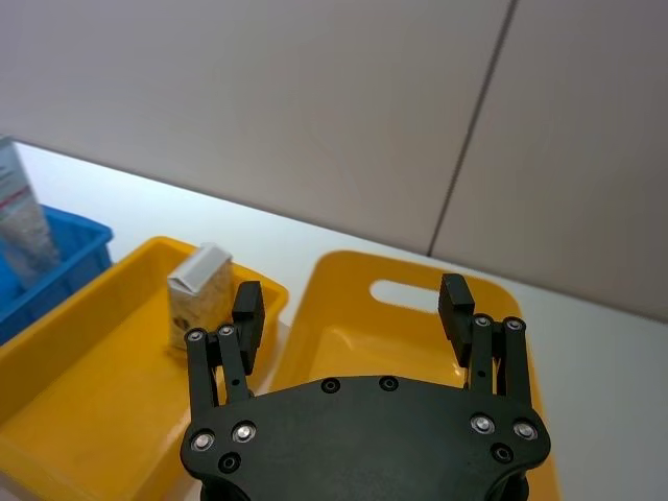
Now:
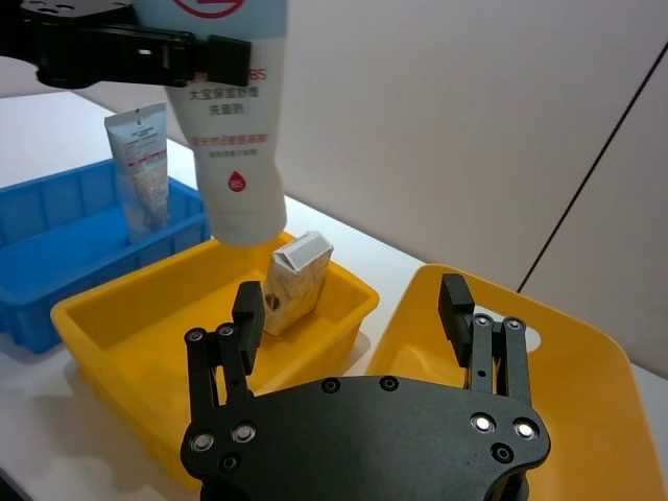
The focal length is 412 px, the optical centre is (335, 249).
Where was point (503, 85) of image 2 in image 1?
[374, 53]
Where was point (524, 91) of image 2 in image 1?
[395, 57]
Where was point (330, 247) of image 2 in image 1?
[228, 256]
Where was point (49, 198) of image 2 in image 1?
out of view
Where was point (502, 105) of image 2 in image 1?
[378, 74]
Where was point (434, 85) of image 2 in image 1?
[308, 61]
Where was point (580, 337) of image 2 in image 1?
[478, 293]
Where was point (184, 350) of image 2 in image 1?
[102, 391]
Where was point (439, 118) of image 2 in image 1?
[321, 94]
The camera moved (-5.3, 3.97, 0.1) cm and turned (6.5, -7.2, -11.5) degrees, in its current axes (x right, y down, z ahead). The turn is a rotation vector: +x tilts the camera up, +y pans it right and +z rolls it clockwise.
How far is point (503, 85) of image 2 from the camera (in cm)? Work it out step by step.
Same point in image 1: (374, 53)
Lens distortion: small
Corrected for the turn = (374, 53) rotated by (-6.5, 7.2, 11.5) degrees = (457, 120)
Disparity in x = 457 - 503 = -46 px
Pixels from centre = 457 - 335 = 122 px
Depth = (focal length * move right - pixels from centre * move ahead) / disparity = (412 * (-5.3) - 122 * 0.1) / (-46) = (-2183.6 - 12.2) / (-46) = -2195.8 / (-46) = 47.7 cm
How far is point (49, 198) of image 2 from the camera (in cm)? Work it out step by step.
Same point in image 1: out of view, so can't triangulate
Depth by eye ~ 48.2 cm
